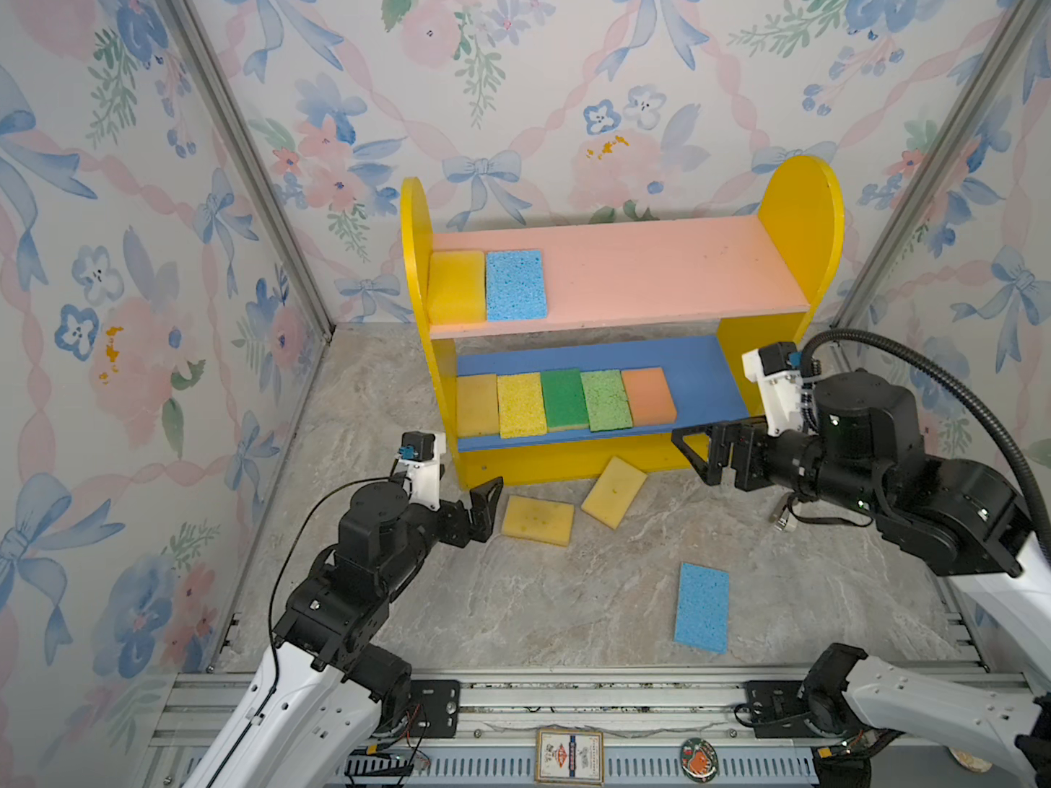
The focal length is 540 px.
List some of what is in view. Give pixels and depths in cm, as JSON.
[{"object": "dark green sponge", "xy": [565, 411], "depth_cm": 89.2}, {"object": "yellow sponge", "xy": [455, 278], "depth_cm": 68.5}, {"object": "pale yellow sponge", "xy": [476, 395], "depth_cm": 90.7}, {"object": "pale yellow sponge", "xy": [551, 522], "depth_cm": 91.7}, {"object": "pale yellow sponge orange back", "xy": [620, 484], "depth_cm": 96.0}, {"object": "orange pink sponge", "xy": [648, 393], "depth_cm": 90.6}]
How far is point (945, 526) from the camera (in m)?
0.400
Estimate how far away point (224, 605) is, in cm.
89.5
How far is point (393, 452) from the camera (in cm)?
102.5
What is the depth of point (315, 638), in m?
0.507
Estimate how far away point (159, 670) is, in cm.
74.9
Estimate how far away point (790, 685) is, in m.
0.768
